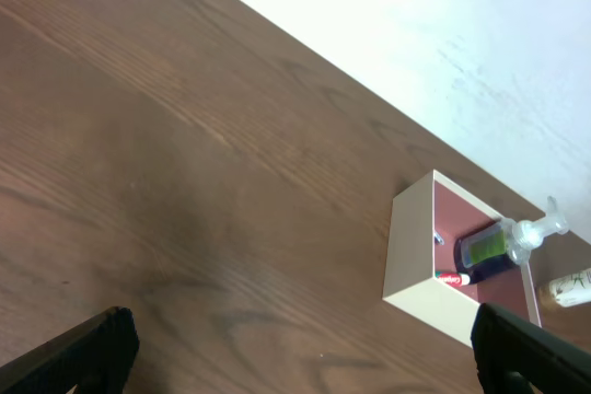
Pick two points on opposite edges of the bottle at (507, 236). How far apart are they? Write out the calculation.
Actual span ≈ 6.8 cm
Edges: (500, 220), (520, 264)
Span in pixels = √((520 − 500)² + (264 − 220)²) = 48 px
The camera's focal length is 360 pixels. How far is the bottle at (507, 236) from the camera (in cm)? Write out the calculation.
Depth = focal length × actual span ÷ span in pixels = 360 × 6.8 ÷ 48 = 51.0 cm
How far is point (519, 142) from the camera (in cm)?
73.9
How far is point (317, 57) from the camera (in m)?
0.702
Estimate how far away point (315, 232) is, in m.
0.479
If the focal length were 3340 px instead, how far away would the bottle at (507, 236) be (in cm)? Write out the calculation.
Depth = focal length × actual span ÷ span in pixels = 3340 × 6.8 ÷ 48 = 473.2 cm
